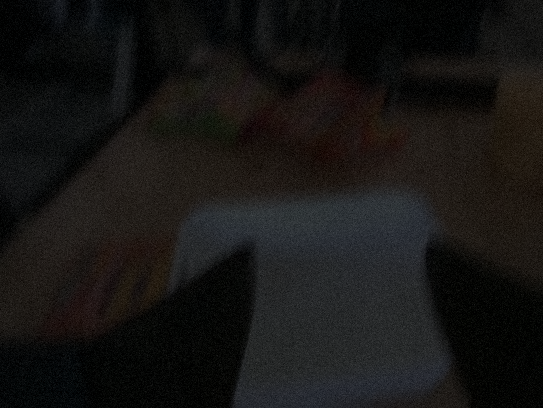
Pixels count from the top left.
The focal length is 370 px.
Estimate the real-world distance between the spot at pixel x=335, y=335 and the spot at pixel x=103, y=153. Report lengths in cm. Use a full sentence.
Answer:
The distance separating the spot at pixel x=335, y=335 and the spot at pixel x=103, y=153 is roughly 39.1 centimetres.
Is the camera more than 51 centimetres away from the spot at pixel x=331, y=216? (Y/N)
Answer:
N
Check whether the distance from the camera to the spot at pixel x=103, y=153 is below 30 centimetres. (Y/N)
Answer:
N
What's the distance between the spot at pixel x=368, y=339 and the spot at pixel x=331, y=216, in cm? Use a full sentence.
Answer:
Between the spot at pixel x=368, y=339 and the spot at pixel x=331, y=216, the distance is 10.2 centimetres.
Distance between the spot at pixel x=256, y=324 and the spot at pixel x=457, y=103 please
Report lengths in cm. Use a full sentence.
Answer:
Measured point to point, the spot at pixel x=256, y=324 and the spot at pixel x=457, y=103 are 47.5 centimetres apart.
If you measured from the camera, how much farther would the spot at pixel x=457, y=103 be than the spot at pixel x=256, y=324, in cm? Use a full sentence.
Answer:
How much farther the spot at pixel x=457, y=103 is than the spot at pixel x=256, y=324 from the camera: 25.5 centimetres.
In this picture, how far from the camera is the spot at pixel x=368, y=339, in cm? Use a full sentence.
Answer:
Along the camera's viewing axis, the spot at pixel x=368, y=339 is 28.7 centimetres out.
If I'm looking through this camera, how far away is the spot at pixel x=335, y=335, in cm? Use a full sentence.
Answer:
The distance between the lens and the spot at pixel x=335, y=335 is 29.2 centimetres.
